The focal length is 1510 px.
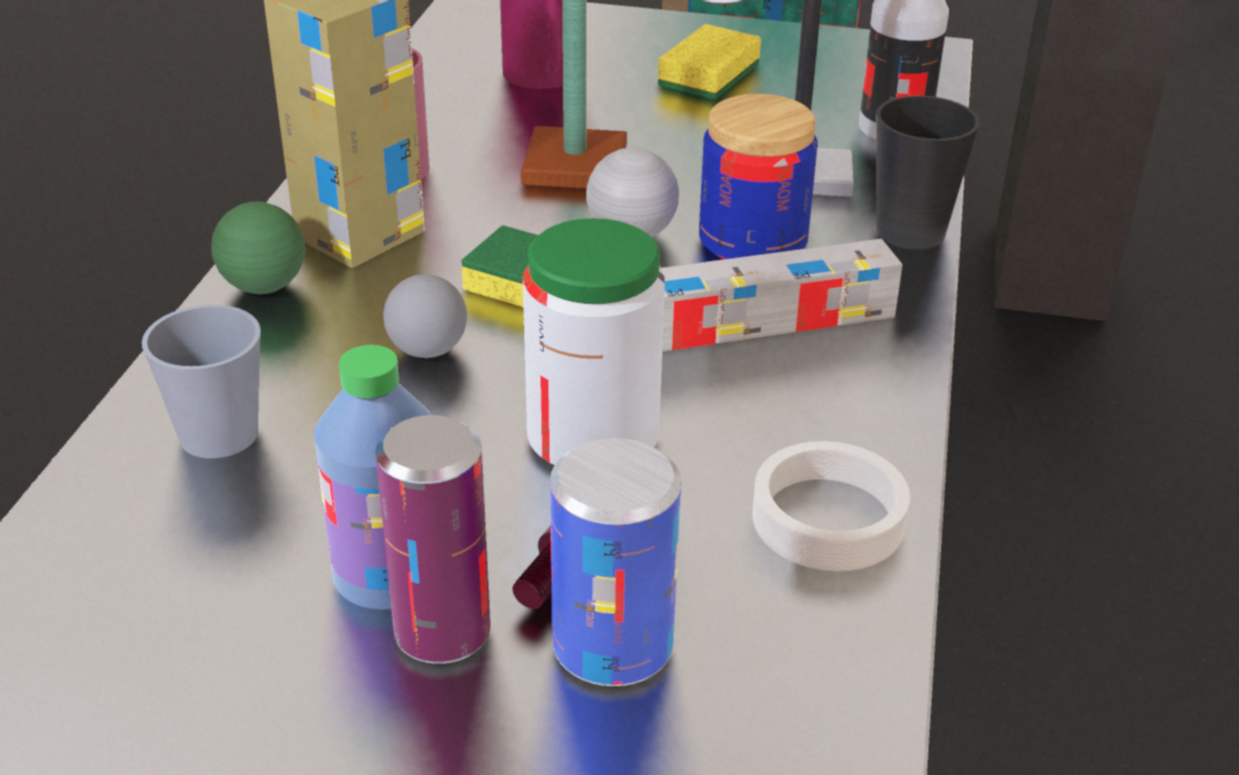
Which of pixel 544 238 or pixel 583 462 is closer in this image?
pixel 583 462

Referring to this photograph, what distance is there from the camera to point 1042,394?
2.321 m

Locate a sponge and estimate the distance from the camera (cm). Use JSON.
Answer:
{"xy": [709, 61], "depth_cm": 139.4}

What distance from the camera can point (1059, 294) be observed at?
2473 millimetres

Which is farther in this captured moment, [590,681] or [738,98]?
[738,98]

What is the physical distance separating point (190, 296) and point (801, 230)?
0.459 metres

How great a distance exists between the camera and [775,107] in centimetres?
113.5

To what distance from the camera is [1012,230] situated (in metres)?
2.424

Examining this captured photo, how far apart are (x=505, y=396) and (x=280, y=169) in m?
1.992

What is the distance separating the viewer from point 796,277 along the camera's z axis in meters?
1.056

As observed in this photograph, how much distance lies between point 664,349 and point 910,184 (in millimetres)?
241

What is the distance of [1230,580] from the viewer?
1990mm

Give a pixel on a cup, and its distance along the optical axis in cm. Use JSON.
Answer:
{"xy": [921, 167], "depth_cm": 112.9}

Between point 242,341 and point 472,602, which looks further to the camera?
point 242,341

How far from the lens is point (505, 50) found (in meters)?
1.404

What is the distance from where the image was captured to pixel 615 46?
148.9 cm

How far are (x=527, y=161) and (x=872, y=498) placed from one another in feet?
1.554

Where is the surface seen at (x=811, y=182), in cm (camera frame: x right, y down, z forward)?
(14.4, -15.4, 113.5)

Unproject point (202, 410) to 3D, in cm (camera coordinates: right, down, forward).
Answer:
(-25.6, 1.4, 92.9)
